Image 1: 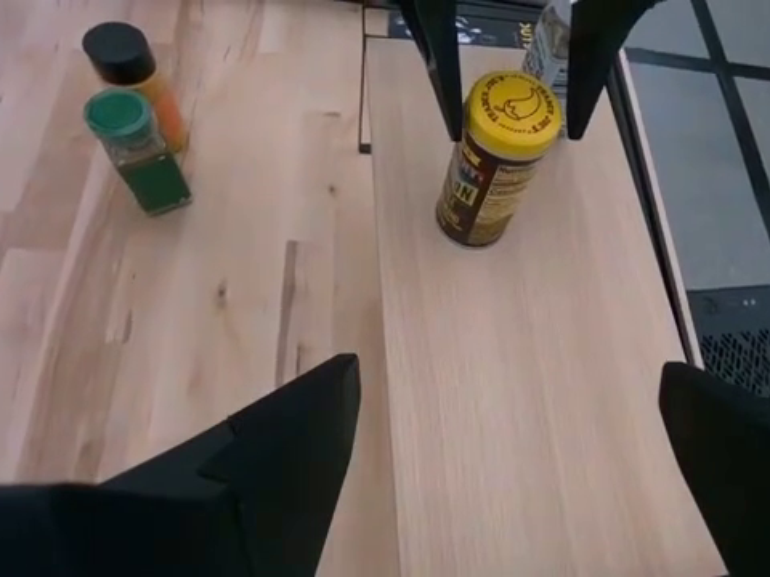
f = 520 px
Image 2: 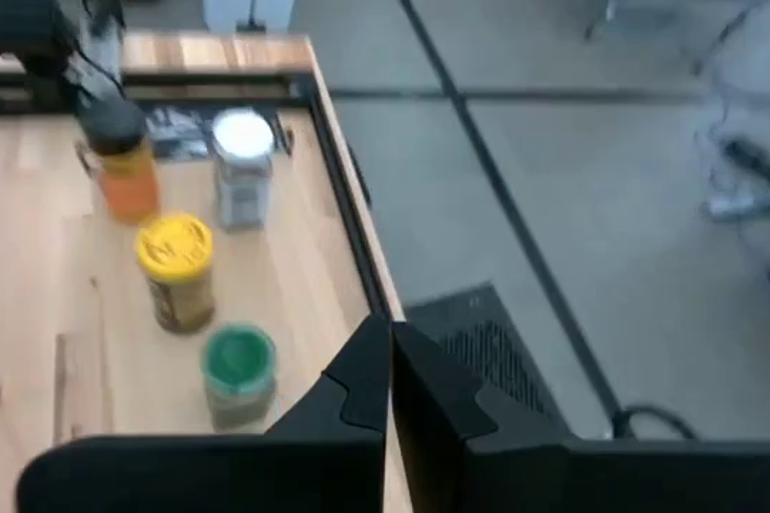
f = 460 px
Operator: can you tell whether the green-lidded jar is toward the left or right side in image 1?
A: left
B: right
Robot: A: left
